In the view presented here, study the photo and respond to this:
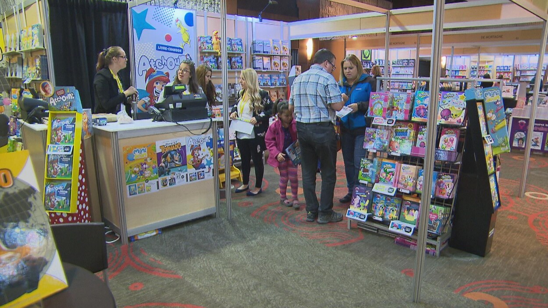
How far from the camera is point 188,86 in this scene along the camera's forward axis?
13.4 feet

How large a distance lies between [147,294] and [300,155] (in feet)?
6.71

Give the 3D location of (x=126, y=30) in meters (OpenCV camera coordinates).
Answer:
(-1.97, -1.66, 5.04)

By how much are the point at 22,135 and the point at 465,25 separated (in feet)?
17.7

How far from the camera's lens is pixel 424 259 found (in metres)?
2.33

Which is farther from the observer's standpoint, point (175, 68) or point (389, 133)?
point (175, 68)

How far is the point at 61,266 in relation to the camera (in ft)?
4.16

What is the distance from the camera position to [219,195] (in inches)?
155

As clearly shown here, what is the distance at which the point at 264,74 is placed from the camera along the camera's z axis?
6.95m

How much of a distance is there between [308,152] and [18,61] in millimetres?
5074

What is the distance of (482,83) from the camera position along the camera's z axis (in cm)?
648

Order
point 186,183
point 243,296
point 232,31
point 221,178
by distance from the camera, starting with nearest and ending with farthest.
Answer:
point 243,296
point 186,183
point 221,178
point 232,31

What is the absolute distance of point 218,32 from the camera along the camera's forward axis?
6000mm

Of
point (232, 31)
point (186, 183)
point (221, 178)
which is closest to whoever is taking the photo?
point (186, 183)

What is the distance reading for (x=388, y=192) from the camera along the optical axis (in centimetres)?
321

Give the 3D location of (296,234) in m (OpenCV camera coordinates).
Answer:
(0.21, 0.74, 3.45)

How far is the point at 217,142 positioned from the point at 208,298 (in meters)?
1.63

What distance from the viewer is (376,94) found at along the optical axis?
3291 millimetres

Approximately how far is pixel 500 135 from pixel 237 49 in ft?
14.0

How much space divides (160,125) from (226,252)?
4.01 ft

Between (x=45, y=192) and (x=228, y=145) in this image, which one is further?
(x=228, y=145)

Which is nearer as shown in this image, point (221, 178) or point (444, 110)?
point (444, 110)

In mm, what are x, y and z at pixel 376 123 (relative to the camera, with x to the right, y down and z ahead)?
(879, -262, 3219)
